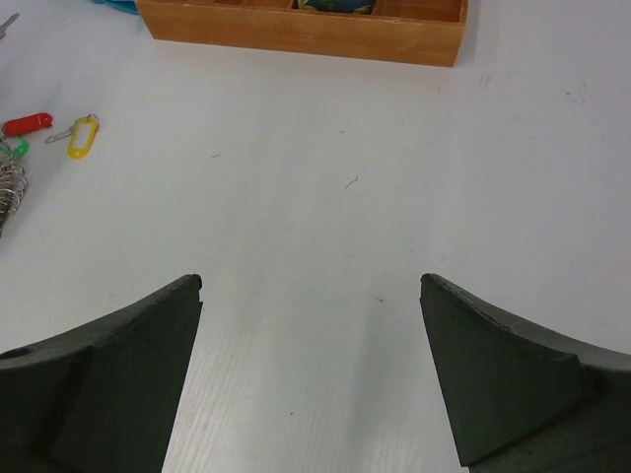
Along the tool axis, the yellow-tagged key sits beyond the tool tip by 26.2 centimeters.
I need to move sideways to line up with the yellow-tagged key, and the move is 24.1 centimeters left.
